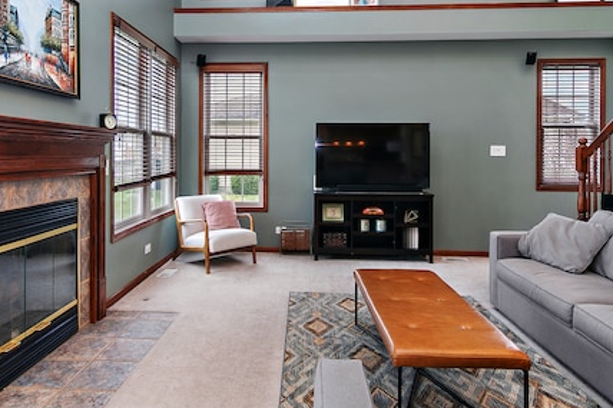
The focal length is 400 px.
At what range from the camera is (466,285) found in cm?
404

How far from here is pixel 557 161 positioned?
5.14 m

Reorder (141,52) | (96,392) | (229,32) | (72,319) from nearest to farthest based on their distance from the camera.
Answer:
(96,392) < (72,319) < (141,52) < (229,32)

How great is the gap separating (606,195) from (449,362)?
2924mm

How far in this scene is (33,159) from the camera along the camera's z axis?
87.7 inches

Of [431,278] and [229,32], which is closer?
[431,278]

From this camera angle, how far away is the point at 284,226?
5.20 meters

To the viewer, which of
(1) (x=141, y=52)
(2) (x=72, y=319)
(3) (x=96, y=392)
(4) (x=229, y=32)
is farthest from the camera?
(4) (x=229, y=32)

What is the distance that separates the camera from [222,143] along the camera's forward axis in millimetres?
5198

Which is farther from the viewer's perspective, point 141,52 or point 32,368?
point 141,52

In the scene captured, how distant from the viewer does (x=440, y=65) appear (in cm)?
502

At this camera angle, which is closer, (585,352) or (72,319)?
(585,352)

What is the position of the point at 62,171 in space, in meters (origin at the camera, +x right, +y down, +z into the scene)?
(-1.59, -0.22, 2.52)

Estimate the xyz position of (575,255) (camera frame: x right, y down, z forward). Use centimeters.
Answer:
(188, 35, 293)

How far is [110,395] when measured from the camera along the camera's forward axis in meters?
2.14

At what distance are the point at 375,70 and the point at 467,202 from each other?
6.74 ft

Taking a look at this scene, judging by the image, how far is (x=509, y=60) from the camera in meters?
4.99

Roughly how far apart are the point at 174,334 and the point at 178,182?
2663 millimetres

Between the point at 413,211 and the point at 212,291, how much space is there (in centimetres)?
256

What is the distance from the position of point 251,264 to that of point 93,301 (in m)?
1.90

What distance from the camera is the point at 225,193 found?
17.4 feet

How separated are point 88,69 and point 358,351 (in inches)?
110

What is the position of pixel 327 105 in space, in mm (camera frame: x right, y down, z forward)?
(263, -1302, 5107)
